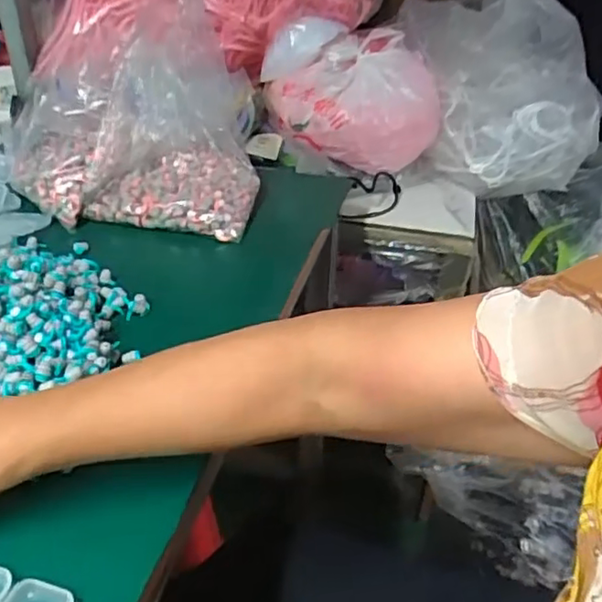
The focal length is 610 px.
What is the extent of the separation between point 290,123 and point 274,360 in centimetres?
60.7

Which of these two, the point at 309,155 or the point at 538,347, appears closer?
the point at 538,347

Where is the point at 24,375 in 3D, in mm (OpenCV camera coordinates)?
(-198, 53, 435)

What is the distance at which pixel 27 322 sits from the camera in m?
0.472

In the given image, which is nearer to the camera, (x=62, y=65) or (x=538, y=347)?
(x=538, y=347)

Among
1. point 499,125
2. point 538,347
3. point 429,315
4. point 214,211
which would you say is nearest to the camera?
point 538,347

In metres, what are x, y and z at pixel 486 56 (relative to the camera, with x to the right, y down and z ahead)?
(0.295, -0.390, 0.957)

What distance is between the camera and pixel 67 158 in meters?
0.681

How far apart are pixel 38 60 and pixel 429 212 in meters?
0.624

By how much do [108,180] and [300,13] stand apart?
0.434m

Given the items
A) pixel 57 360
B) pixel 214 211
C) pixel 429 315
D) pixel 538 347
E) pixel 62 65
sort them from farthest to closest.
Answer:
1. pixel 62 65
2. pixel 214 211
3. pixel 57 360
4. pixel 429 315
5. pixel 538 347

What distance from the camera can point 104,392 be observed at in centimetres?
35.3

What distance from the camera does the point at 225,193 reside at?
69.2 centimetres

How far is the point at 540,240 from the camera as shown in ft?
2.999

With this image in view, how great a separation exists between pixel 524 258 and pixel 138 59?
2.029 ft

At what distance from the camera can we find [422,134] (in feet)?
2.942

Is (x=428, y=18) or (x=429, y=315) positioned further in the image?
(x=428, y=18)

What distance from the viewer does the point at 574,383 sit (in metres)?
0.272

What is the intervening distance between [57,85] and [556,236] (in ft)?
2.359

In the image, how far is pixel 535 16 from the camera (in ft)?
3.018

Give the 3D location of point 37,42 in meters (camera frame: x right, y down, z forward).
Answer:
(-0.390, -0.382, 0.892)

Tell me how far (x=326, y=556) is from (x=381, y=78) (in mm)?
645

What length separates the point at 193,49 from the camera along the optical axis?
729mm
